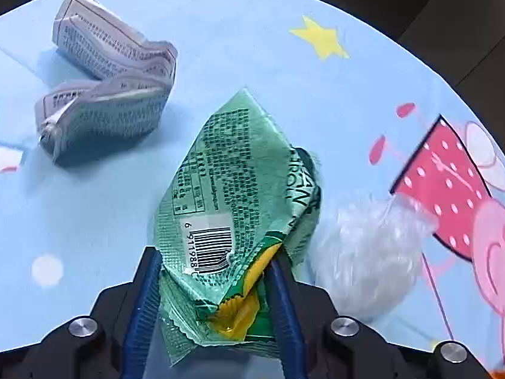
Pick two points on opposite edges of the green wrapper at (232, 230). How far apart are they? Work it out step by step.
True size ≈ 8.0 cm
Edge pixels: (196, 345), (268, 116)
Apparent size = √((268 - 196)² + (345 - 116)²) = 240 px
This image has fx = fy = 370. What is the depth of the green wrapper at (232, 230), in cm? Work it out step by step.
Distance from the camera = focal length · true size / apparent size = 370 · 8.0 / 240 = 12.3 cm
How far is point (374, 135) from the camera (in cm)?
23.7
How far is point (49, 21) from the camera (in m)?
0.198
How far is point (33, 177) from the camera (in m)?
0.150
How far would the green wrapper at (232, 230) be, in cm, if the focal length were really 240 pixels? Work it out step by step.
Distance from the camera = focal length · true size / apparent size = 240 · 8.0 / 240 = 8.0 cm
